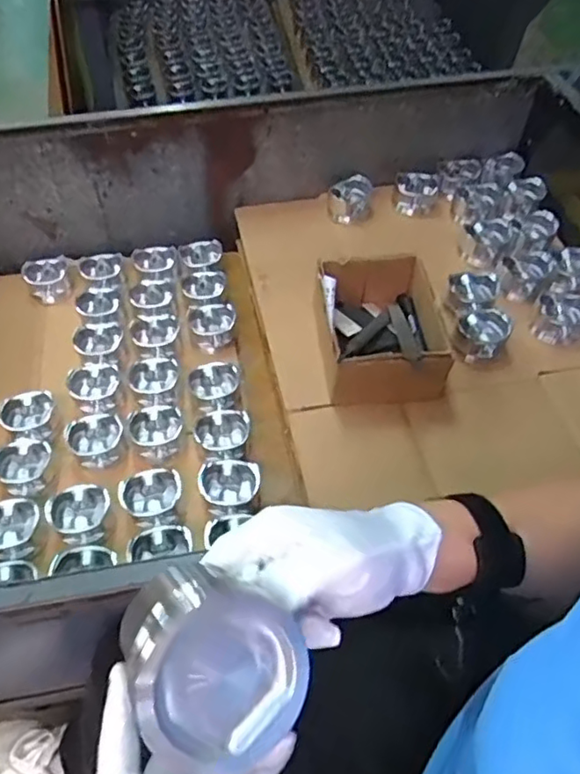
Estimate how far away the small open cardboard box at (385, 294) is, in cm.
82.0
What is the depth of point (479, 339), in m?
0.820
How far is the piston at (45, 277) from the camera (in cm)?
101.8
